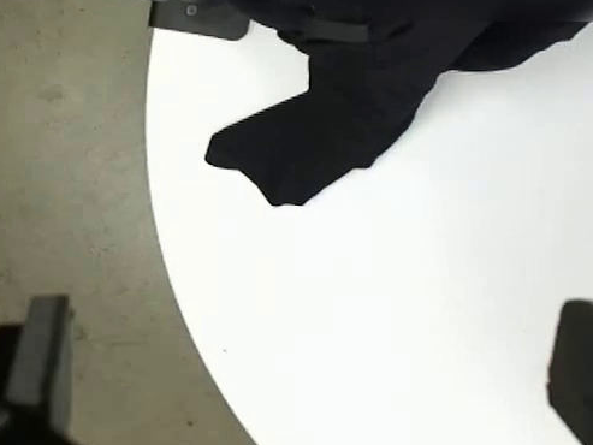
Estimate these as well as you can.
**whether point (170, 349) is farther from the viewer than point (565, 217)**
yes

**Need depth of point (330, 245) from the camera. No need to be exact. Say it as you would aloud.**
seventy-nine centimetres

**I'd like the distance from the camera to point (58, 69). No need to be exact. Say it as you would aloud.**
one hundred fifty-one centimetres

